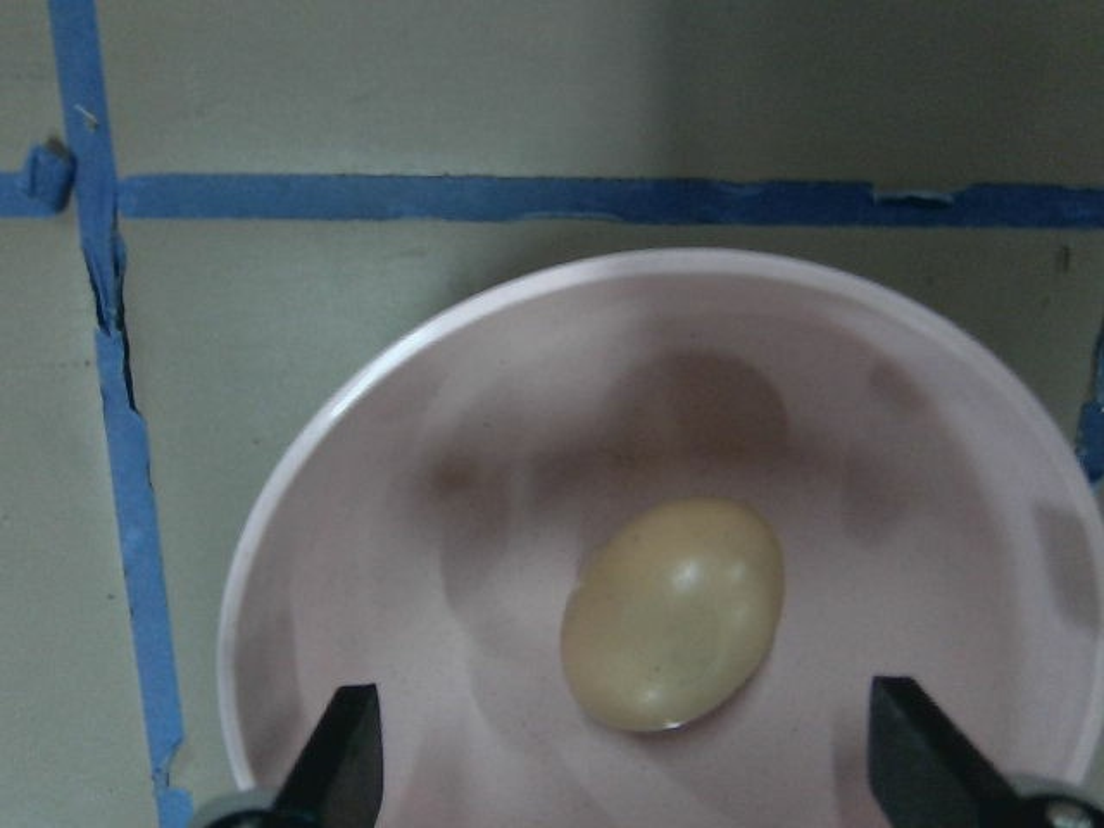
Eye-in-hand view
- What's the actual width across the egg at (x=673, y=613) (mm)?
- 47 millimeters
